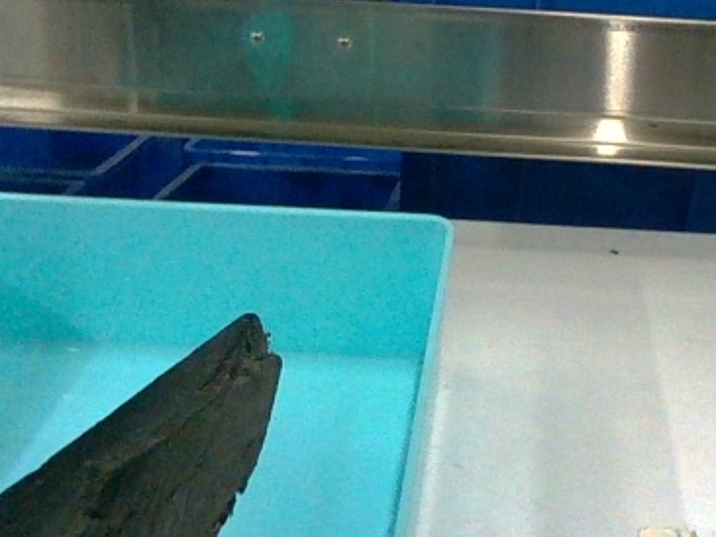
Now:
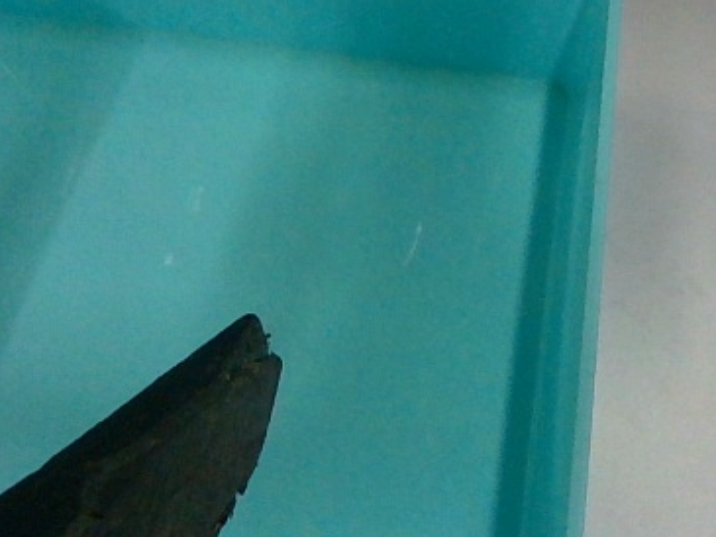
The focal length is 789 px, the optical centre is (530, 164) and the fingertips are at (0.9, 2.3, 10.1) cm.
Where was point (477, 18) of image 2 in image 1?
[355, 310]
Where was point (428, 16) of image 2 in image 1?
[318, 312]
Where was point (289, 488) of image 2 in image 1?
out of view
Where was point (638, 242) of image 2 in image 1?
[489, 473]
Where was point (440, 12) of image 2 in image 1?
[327, 308]
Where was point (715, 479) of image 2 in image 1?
out of view
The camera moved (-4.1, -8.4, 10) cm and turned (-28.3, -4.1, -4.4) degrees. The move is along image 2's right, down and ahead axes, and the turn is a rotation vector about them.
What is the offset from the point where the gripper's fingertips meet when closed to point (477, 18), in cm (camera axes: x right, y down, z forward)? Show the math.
Match in image 1: (355, 310)
Lens distortion: small
Corrected for the turn = (355, 310) rotated by (28.3, 4.1, 4.4) degrees = (414, -101)
Parallax in y = -101 - 18 = -119 px
Pixels from centre = -101 - 164 = -265 px
Depth = (focal length * move down - pixels from centre * move ahead) / parallax = (789 * (-8.4) - (-265) * 10) / (-119) = (-6627.6 - (-2650)) / (-119) = -3977.6 / (-119) = 33.4 cm
Right of the camera = (x - centre x) * depth / focal length = (477 - 530) * 33.4 / 789 = -2.2 cm
Down from the camera = (y - centre y) * depth / focal length = (18 - 164) * 33.4 / 789 = -6.2 cm
From the fingertips = (right, down, depth) - fingertips = (-2.2, -6.2, 33.4) - (0.9, 2.3, 10.1) = (-3.1, -8.5, 23.3) cm
Would the fingertips close on that exact spot? no
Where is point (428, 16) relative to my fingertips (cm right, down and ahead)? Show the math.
Match in image 1: (318, 312)
Lens distortion: small
Corrected for the turn = (318, 312) rotated by (28.3, 4.1, 4.4) degrees = (377, -102)
Parallax in y = -102 - 16 = -118 px
Pixels from centre = -102 - 164 = -266 px
Depth = (focal length * move down - pixels from centre * move ahead) / parallax = (789 * (-8.4) - (-266) * 10) / (-118) = (-6627.6 - (-2660)) / (-118) = -3967.6 / (-118) = 33.6 cm
Right of the camera = (x - centre x) * depth / focal length = (428 - 530) * 33.6 / 789 = -4.3 cm
Down from the camera = (y - centre y) * depth / focal length = (16 - 164) * 33.6 / 789 = -6.3 cm
From the fingertips = (right, down, depth) - fingertips = (-4.3, -6.3, 33.6) - (0.9, 2.3, 10.1) = (-5.2, -8.6, 23.5) cm
Would the fingertips close on that exact spot? no
